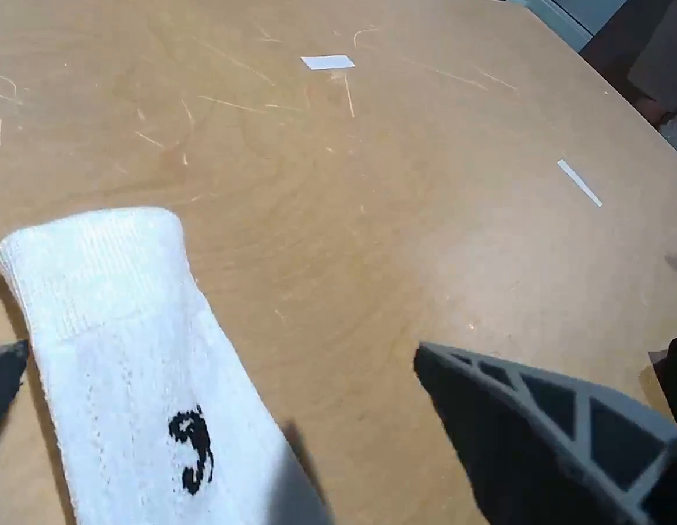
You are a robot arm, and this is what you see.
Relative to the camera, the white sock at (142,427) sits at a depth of 0.127 meters.
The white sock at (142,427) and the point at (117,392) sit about 0.010 meters from each other.
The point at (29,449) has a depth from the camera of 0.127 meters.
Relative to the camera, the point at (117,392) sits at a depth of 0.126 meters.
